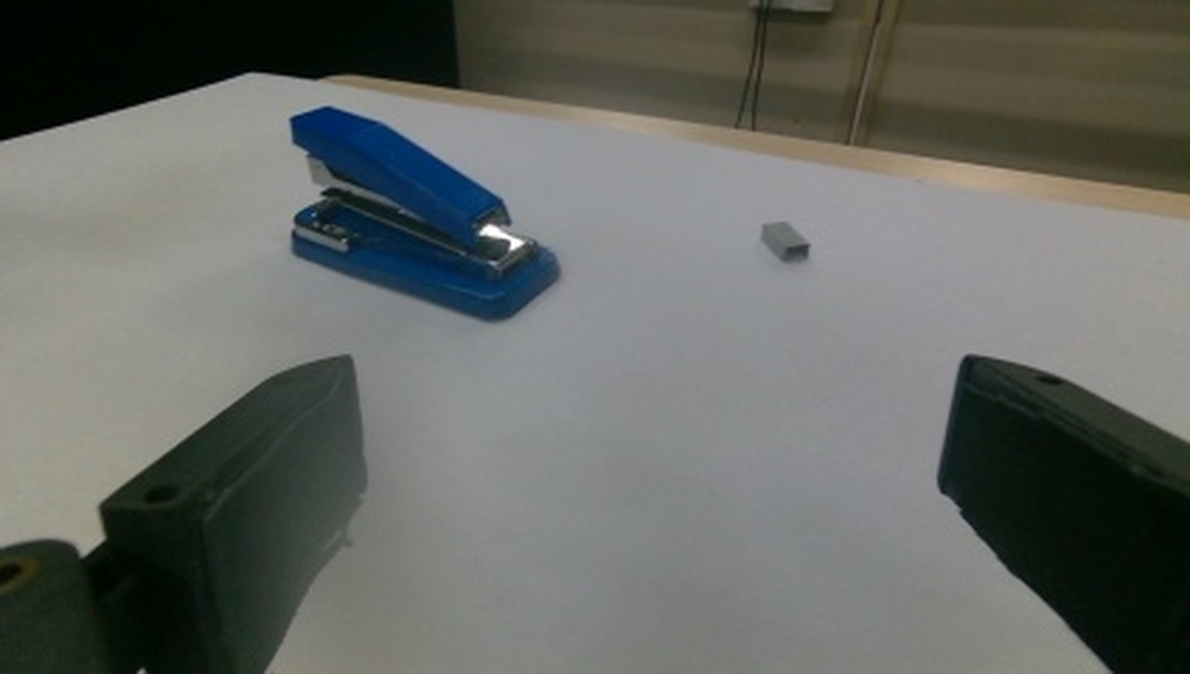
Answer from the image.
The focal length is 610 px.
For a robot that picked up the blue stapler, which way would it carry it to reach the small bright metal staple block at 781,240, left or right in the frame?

right

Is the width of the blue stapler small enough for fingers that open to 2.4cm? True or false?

False

